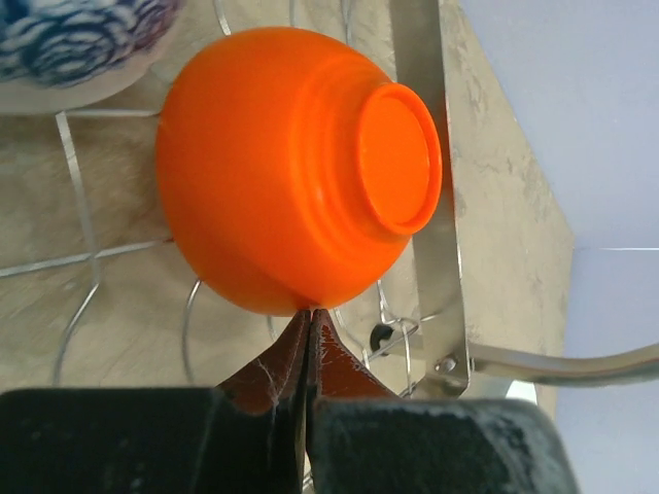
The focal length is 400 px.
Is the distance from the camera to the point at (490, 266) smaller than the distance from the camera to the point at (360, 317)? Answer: no
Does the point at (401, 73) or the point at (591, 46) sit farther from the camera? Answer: the point at (591, 46)
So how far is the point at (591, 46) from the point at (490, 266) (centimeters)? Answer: ~25.3 cm
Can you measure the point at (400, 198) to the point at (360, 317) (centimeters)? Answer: ~17.1 cm
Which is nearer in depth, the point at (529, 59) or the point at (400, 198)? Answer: the point at (400, 198)
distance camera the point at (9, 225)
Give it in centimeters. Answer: ~13.7 cm
